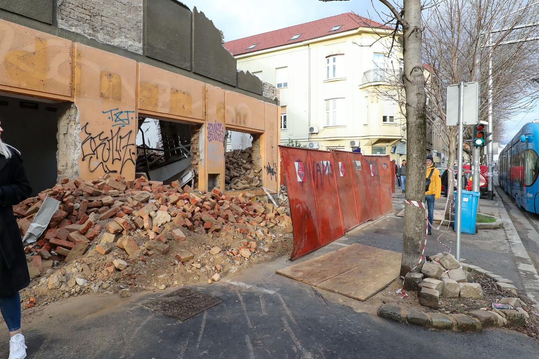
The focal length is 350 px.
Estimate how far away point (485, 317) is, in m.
3.91
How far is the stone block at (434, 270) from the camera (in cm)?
466.8
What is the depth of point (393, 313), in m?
4.07
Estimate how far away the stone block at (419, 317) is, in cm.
393.6
